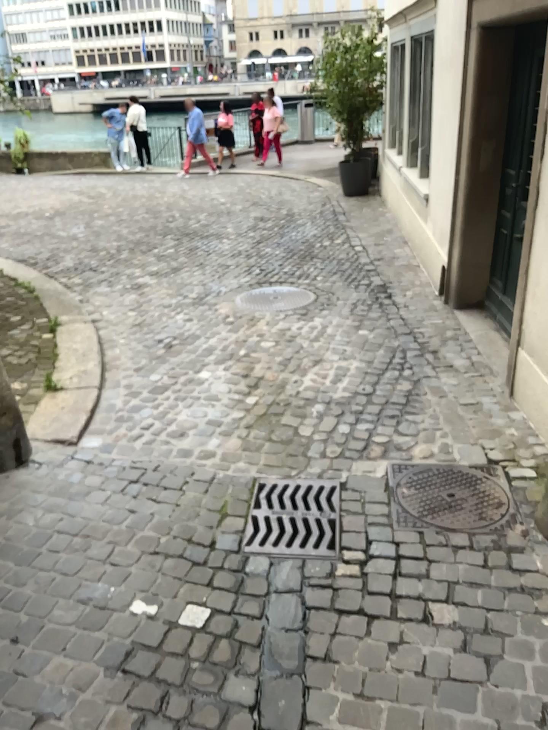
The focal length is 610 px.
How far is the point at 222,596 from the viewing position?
213 centimetres

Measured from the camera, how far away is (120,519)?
2.51 meters

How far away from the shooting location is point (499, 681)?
174cm

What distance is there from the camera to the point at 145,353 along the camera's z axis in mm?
4176

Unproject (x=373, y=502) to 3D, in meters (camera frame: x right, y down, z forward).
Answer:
(0.44, 0.62, 2.65)

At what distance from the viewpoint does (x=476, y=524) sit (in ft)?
8.07

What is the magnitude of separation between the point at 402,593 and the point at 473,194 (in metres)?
3.20

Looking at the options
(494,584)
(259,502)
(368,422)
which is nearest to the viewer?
(494,584)

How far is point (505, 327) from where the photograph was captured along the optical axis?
4.48 metres

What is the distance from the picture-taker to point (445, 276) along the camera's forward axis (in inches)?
191

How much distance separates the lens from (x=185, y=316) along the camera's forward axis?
15.5ft

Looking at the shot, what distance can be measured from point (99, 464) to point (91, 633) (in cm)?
108

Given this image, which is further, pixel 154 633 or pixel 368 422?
pixel 368 422

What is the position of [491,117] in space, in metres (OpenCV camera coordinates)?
(1.49, -1.64, 4.20)

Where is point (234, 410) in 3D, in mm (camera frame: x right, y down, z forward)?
(-217, 300, 3436)

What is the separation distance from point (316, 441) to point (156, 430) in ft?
2.78

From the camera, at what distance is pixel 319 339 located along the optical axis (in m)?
4.31

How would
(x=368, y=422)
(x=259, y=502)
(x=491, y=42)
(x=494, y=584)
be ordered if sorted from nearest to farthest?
(x=494, y=584) < (x=259, y=502) < (x=368, y=422) < (x=491, y=42)

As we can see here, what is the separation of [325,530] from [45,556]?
108cm

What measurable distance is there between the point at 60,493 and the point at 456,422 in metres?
2.02

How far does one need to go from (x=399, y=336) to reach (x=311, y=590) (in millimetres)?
2504

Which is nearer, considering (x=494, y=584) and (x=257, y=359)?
(x=494, y=584)

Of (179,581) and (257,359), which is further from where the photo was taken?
(257,359)
